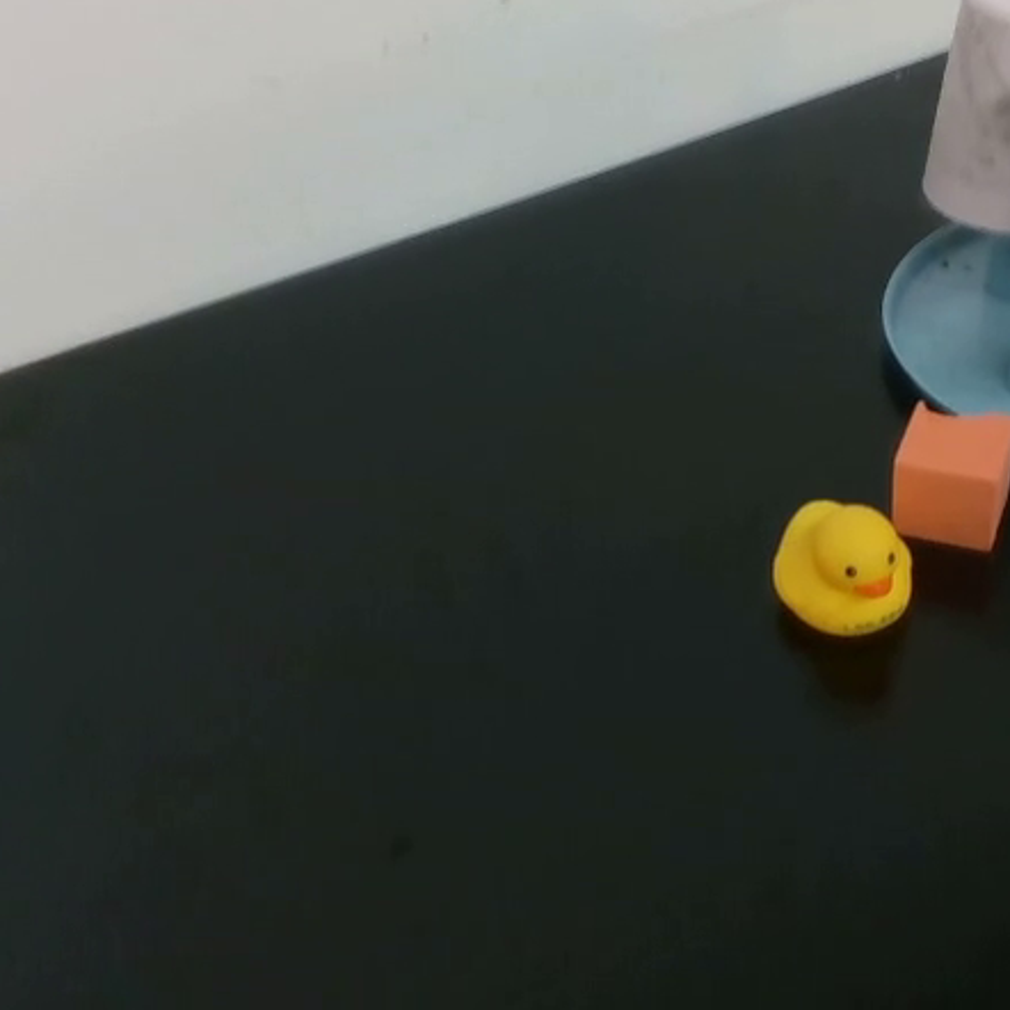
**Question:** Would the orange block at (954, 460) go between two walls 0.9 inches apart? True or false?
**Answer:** False

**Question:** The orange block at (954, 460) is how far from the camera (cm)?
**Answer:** 49.0

